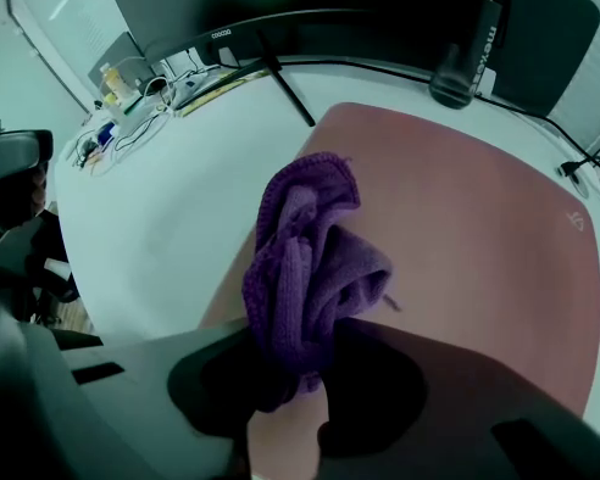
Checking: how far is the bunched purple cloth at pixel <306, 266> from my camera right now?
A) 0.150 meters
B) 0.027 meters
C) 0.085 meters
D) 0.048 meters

C

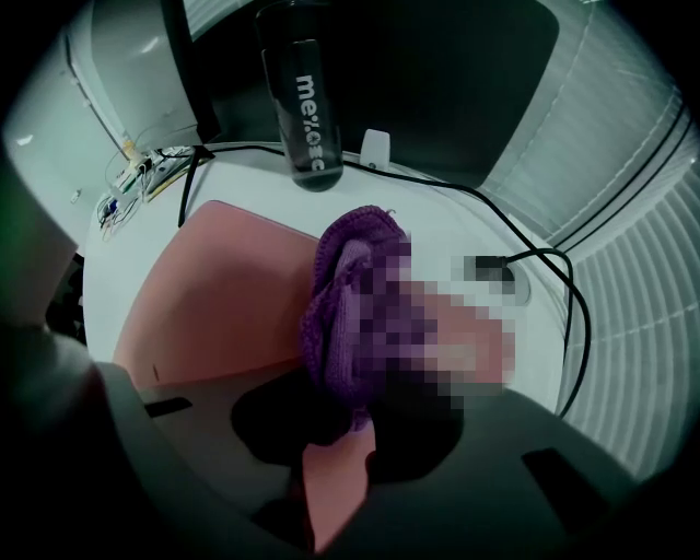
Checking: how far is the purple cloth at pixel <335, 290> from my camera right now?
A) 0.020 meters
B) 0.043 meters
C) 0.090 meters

C

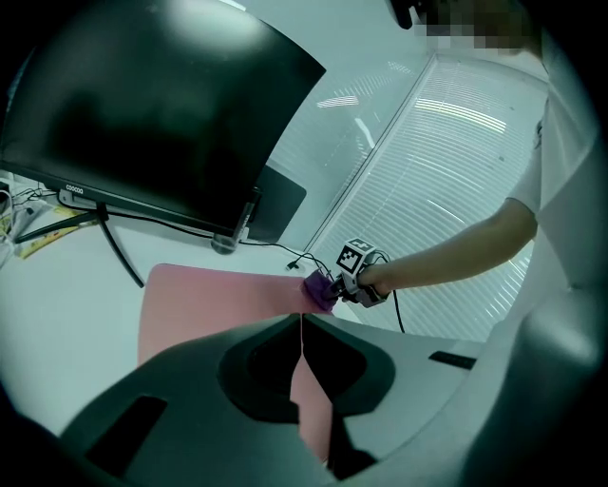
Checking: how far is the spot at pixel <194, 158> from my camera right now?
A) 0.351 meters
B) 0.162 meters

B

